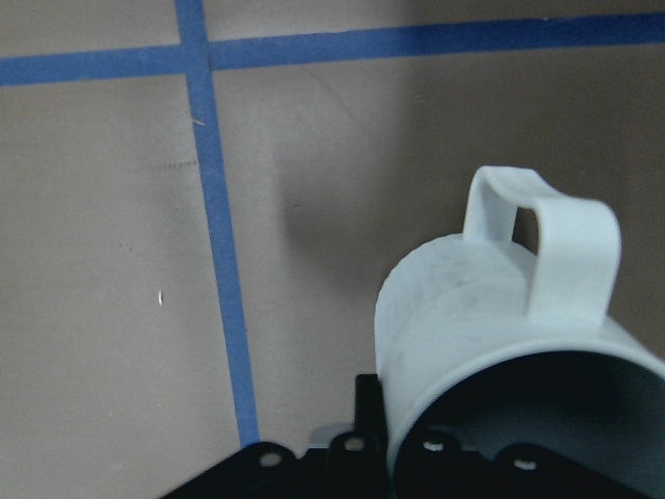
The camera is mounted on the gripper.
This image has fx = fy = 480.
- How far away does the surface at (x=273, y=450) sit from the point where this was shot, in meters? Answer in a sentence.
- The distance between the lens and the surface at (x=273, y=450) is 0.109 m.
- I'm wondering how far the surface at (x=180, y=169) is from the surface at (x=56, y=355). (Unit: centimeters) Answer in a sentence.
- The estimated distance from the surface at (x=180, y=169) to the surface at (x=56, y=355) is 11.2 cm.
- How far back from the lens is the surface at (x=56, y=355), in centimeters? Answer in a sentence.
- From the viewpoint of this photo, the surface at (x=56, y=355) is 22.8 cm away.
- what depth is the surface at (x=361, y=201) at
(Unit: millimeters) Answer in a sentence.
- The distance from the camera to the surface at (x=361, y=201) is 200 mm.
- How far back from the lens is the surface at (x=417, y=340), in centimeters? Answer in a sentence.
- Seen from the camera, the surface at (x=417, y=340) lies at a depth of 14.2 cm.
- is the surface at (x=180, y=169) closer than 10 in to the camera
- Yep
